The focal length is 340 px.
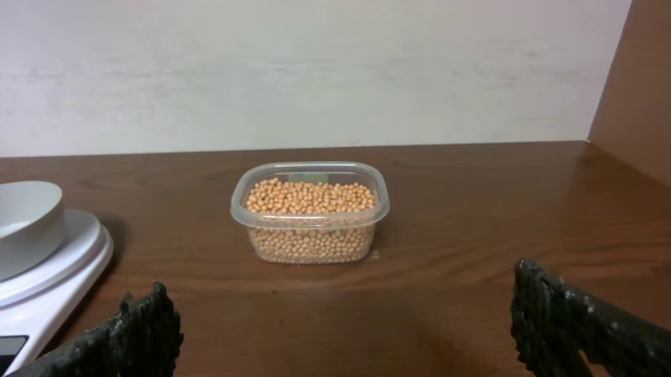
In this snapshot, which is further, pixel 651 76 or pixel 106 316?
pixel 651 76

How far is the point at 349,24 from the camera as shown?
1.752 ft

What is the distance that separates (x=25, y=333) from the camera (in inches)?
10.48

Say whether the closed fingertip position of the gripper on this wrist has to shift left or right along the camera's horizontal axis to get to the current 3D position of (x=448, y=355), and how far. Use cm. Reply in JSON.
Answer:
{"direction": "right", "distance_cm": 9.3}

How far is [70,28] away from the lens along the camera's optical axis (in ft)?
1.724

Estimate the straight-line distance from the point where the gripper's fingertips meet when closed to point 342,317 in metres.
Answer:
0.223

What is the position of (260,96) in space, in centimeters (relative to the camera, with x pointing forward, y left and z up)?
(58.4, 12.3, 15.5)

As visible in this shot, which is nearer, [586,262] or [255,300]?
[255,300]

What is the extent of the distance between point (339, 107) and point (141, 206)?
1.140 ft

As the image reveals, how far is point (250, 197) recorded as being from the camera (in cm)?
36.6

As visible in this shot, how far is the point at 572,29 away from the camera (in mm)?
546

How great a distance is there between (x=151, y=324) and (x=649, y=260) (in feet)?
1.562

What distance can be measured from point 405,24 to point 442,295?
1.374 ft

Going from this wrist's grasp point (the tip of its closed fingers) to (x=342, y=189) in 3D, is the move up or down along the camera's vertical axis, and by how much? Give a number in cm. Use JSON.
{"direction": "up", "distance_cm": 3.2}

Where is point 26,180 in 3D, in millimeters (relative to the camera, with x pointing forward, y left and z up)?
(530, 481, 10)

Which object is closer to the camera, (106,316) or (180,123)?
(106,316)

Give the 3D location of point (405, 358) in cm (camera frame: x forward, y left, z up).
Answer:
(26.8, -5.8, -13.6)

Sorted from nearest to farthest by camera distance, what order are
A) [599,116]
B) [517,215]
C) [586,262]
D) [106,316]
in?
[106,316] → [586,262] → [517,215] → [599,116]

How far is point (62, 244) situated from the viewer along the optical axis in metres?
0.331

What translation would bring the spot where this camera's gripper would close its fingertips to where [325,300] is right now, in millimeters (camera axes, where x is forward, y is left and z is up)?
(226, 6, -72)

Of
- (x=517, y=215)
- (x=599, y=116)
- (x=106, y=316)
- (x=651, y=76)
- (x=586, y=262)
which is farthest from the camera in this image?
(x=599, y=116)

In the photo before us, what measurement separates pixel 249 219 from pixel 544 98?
568 mm

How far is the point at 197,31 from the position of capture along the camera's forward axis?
0.533 metres

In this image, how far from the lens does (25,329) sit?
269 millimetres

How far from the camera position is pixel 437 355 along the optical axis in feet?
0.886

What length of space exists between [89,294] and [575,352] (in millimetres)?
392

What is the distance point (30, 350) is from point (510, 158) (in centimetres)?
65.5
